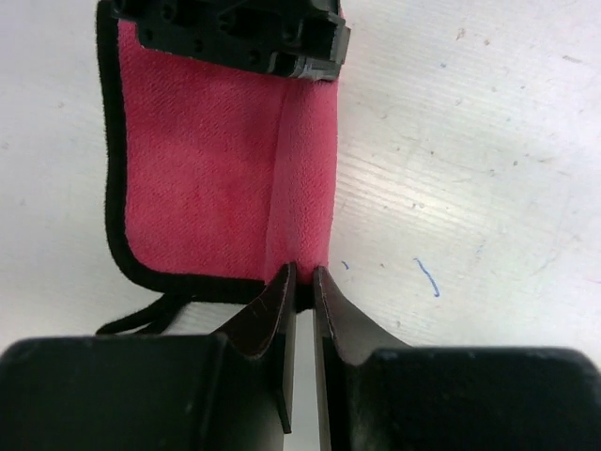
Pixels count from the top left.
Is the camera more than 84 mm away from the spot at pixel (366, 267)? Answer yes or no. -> Yes.
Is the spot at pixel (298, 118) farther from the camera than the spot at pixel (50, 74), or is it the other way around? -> The spot at pixel (50, 74).
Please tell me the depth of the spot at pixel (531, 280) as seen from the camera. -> Approximately 200 mm.
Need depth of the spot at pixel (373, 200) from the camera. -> Approximately 200 mm.
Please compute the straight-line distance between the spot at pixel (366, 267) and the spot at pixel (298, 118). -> Approximately 88 mm.
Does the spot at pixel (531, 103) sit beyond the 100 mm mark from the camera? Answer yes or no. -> Yes.
